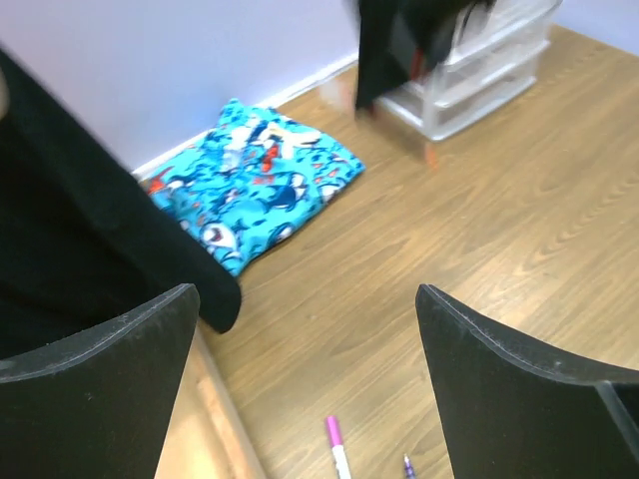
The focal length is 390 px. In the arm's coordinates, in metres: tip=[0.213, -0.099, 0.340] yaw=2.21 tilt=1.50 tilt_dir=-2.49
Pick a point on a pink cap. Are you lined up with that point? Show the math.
Pink cap: pixel (331, 421)
Going straight down, the gripper lands at: (358, 439)
Gap right in the picture ≈ -0.027 m
Gap up in the picture ≈ 0.017 m
Picture right, in the arm's axes = (cos(yaw), sin(yaw)) = (cos(2.21), sin(2.21)) = (-0.597, 0.803)
Picture up, in the arm's axes = (-sin(yaw), cos(yaw)) = (-0.803, -0.597)
Move = gap right * picture right + gap up * picture up = -0.027 * (-0.597, 0.803) + 0.017 * (-0.803, -0.597) = (0.002, -0.032) m
Target = tip + move = (0.213, -0.099) + (0.002, -0.032) = (0.215, -0.131) m
Length of the move = sqrt(0.002^2 + (-0.032)^2) = 0.032 m
Lined up (within 0.02 m)? 0.032 >= 0.02, so no
